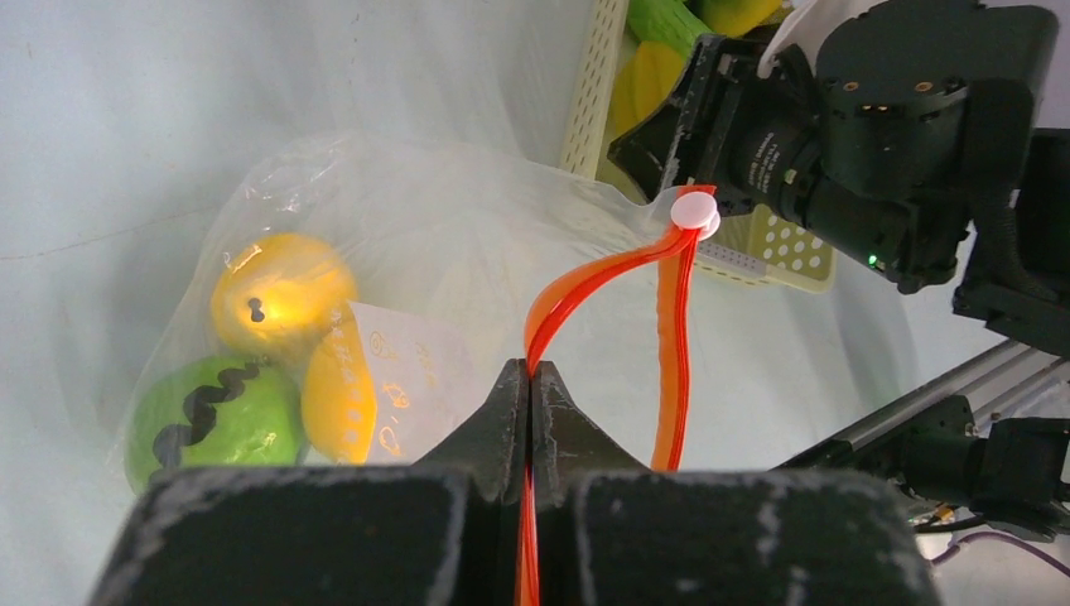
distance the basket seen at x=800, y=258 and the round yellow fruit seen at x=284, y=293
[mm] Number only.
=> 359
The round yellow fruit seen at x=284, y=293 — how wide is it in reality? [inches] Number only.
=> 2.9
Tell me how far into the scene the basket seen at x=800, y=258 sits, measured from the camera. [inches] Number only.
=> 16.3
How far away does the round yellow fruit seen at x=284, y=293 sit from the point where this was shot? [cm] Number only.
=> 26.9
